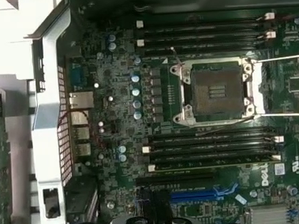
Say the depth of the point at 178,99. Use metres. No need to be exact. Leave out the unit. 0.35
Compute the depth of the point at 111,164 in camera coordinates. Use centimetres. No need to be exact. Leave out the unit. 35
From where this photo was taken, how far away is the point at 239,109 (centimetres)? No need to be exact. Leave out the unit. 36
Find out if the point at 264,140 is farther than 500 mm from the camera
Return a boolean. false
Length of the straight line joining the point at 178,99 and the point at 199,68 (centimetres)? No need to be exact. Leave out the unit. 4
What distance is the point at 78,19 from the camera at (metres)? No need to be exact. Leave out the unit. 0.25
